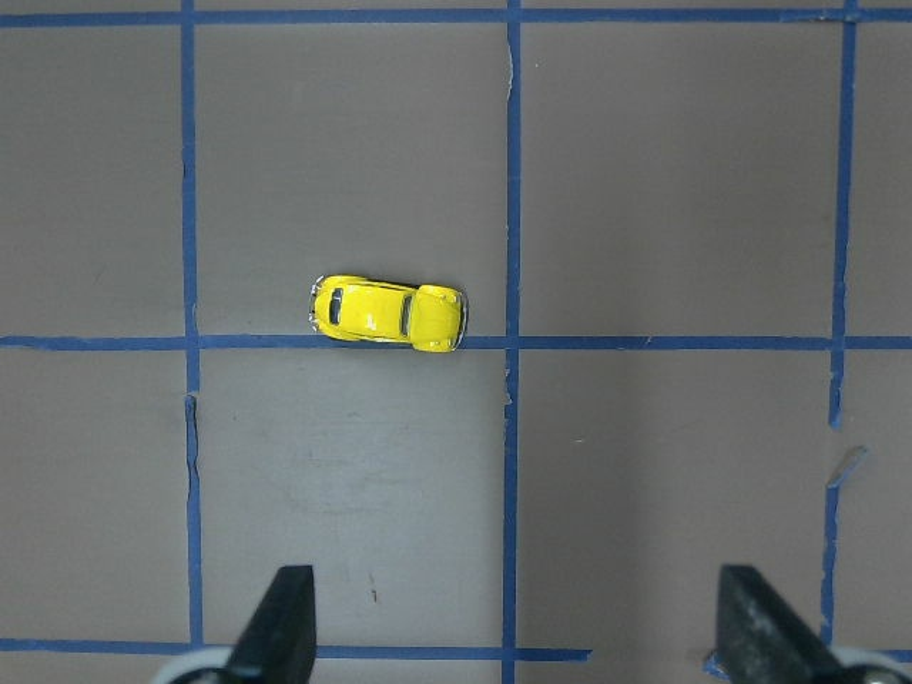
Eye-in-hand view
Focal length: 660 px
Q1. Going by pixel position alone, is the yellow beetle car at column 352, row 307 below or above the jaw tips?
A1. Above.

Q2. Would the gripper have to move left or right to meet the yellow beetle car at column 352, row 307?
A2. Left.

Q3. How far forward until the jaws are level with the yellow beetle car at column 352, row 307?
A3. 30.6 centimetres.

